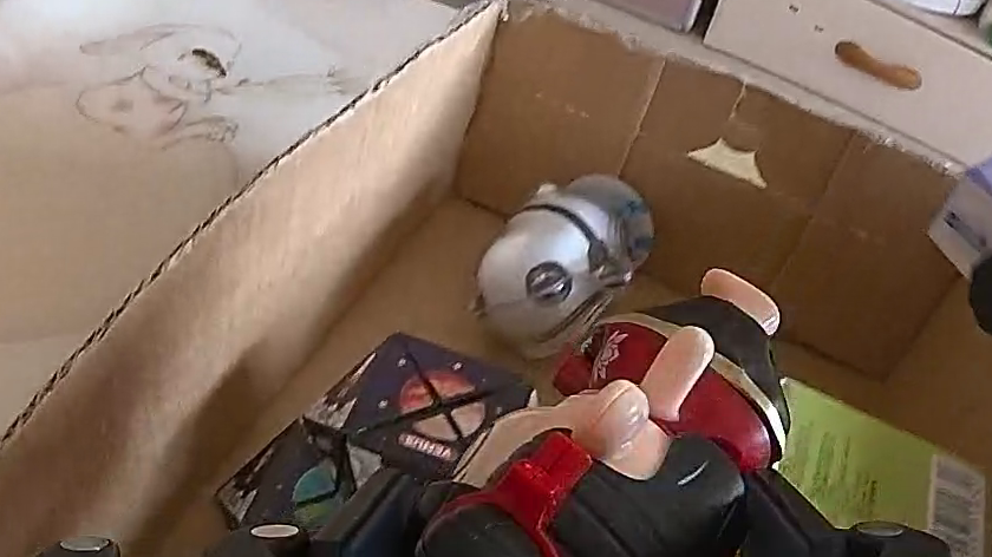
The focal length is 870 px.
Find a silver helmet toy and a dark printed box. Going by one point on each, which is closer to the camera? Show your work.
Silver helmet toy: pixel (558, 272), depth ~ 26.8 cm
Dark printed box: pixel (391, 438), depth ~ 19.8 cm
Compare the depths: 19.8 < 26.8
Closer to the camera: dark printed box
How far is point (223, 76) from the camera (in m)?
0.383
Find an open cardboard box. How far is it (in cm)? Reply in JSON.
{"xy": [248, 260], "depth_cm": 19.6}
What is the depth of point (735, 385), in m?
0.136
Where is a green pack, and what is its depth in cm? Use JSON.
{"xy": [875, 474], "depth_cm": 19.4}
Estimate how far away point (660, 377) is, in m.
0.132
